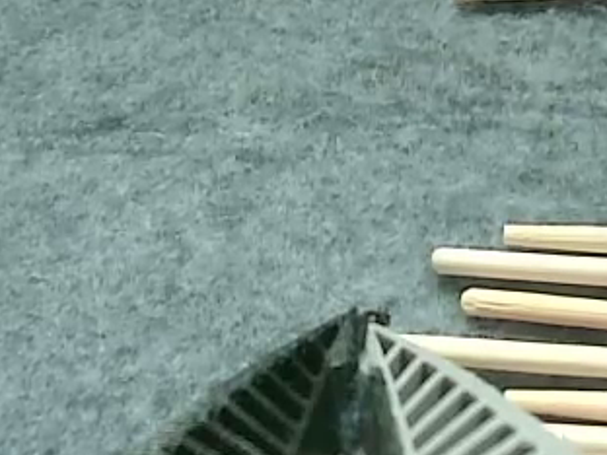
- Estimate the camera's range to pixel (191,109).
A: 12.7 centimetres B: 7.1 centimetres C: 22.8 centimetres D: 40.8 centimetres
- C
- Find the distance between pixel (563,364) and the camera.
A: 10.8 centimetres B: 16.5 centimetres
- B
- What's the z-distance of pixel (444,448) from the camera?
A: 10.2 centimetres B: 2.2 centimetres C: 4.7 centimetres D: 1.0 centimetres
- A
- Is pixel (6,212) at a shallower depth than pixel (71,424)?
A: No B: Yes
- A
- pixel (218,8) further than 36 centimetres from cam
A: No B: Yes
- A
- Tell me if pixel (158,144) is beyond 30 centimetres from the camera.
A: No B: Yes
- A
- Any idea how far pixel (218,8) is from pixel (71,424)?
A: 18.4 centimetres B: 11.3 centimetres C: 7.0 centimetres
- B
